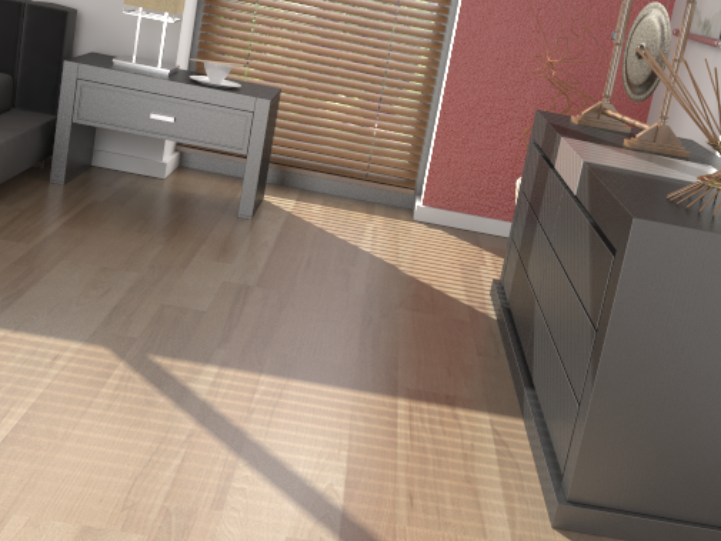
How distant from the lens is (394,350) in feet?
10.7

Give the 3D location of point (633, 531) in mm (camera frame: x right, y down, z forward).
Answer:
(515, 494, 2351)

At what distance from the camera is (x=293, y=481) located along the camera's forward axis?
2364 mm

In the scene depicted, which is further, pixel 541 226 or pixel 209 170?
pixel 209 170

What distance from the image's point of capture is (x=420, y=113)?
5085 mm

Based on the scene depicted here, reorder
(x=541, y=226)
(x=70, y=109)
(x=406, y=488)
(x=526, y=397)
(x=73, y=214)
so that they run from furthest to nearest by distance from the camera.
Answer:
(x=70, y=109)
(x=73, y=214)
(x=541, y=226)
(x=526, y=397)
(x=406, y=488)

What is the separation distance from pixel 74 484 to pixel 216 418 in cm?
45

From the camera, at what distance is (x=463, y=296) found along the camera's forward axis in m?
3.95

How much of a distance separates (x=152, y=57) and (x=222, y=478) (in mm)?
2768

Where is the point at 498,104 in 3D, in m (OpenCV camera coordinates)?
(0.54, -0.64, 4.88)

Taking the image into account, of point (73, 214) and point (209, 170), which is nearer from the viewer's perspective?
point (73, 214)

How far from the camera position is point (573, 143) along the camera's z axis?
3.16m

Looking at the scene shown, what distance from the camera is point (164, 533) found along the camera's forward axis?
6.83 feet

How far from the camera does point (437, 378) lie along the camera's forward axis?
10.2 feet

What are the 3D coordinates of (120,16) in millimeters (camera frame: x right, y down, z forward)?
(-876, -932, 4753)

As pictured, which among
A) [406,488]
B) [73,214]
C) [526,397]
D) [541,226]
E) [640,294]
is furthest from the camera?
[73,214]

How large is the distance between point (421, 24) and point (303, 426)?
2.70 metres

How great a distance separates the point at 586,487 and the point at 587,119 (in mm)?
1598

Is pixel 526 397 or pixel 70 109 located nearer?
pixel 526 397

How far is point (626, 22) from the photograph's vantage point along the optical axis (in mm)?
3634

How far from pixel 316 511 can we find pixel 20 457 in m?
0.53

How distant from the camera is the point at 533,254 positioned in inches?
133

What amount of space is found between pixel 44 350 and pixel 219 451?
0.59 metres
